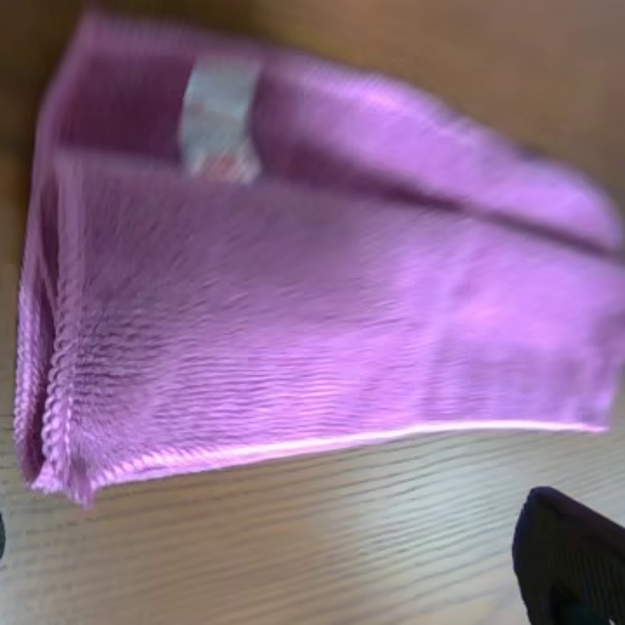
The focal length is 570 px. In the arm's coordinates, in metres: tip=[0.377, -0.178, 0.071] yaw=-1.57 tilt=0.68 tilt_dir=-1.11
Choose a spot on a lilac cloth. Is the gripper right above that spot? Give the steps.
Lilac cloth: at (381, 296)
Spot straight below the gripper: (147, 439)
Gap right in the picture ≈ 0.075 m
Gap up in the picture ≈ 0.027 m
Picture right, in the arm's axes = (cos(yaw), sin(yaw)) = (cos(-1.57), sin(-1.57)) = (0.001, -1.000)
Picture up, in the arm's axes = (-sin(yaw), cos(yaw)) = (1.000, 0.001)
Move = gap right × picture right + gap up × picture up = 0.075 × (0.001, -1.000) + 0.027 × (1.000, 0.001) = (0.027, -0.075) m
Target = tip + move = (0.377, -0.178) + (0.027, -0.075) = (0.404, -0.253) m
Distance to move = √(0.027² + (-0.075)²) = 0.080 m
Lined up (within 0.02 m)? 0.080 ≥ 0.02, so no
